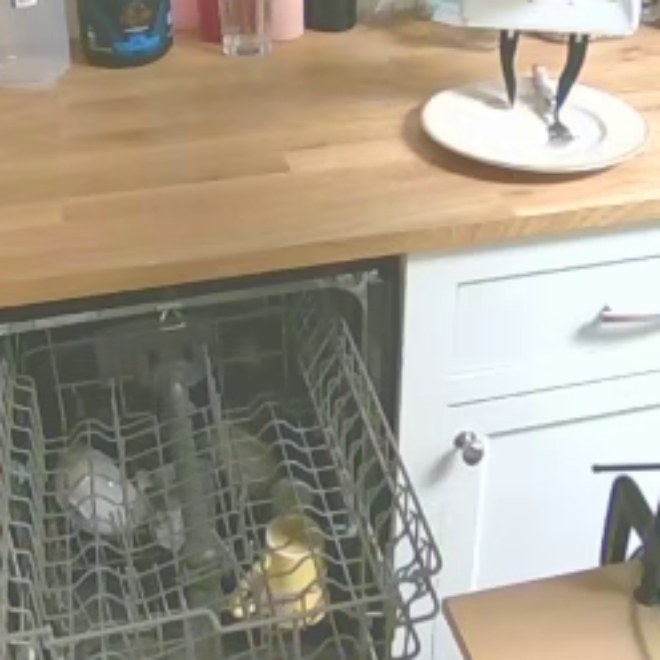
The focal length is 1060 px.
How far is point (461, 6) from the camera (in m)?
1.207
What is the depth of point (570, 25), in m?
1.194
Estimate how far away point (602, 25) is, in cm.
118.8
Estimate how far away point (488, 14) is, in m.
1.205
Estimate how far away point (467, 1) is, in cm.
120.3
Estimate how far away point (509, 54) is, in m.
1.228
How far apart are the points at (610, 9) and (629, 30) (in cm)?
3.3
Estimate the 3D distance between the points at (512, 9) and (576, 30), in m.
0.076
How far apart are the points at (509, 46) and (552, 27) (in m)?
0.052
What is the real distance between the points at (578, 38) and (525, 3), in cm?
7.5
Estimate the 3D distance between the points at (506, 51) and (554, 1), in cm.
7.9
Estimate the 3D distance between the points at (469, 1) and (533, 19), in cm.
7.5
